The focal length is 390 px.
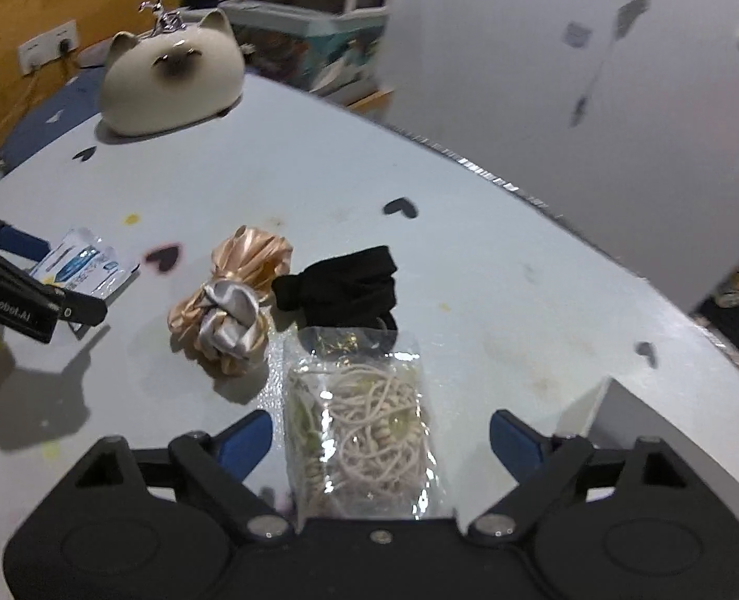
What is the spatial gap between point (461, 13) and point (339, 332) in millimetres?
963

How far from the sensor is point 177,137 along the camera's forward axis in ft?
1.187

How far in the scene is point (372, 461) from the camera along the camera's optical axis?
0.579ft

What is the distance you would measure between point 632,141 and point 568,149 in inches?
7.00

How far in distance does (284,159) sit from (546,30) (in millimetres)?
777

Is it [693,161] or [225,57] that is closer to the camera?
[225,57]

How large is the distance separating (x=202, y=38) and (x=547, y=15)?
779 millimetres

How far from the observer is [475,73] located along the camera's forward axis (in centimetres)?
86.4

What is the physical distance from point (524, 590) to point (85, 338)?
11.25 inches

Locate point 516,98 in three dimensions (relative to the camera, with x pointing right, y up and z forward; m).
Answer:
(0.370, 0.522, 0.846)

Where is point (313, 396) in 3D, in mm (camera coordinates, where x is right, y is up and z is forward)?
(-28, -48, 189)

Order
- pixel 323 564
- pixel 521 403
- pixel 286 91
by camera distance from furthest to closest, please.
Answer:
pixel 286 91
pixel 521 403
pixel 323 564

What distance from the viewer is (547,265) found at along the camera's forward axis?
32.7cm

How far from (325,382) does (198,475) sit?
0.129m

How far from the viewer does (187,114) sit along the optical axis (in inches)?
14.22

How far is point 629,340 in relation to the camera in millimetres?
292

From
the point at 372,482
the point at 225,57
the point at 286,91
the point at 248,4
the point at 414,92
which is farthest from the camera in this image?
the point at 414,92

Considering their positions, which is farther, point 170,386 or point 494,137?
point 494,137

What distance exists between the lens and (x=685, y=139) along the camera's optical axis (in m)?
0.625

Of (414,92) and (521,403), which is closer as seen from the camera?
(521,403)

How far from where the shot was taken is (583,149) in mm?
822

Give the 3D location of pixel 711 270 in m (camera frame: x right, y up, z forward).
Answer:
(0.941, 0.099, 0.756)

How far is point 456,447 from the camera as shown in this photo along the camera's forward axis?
0.219m
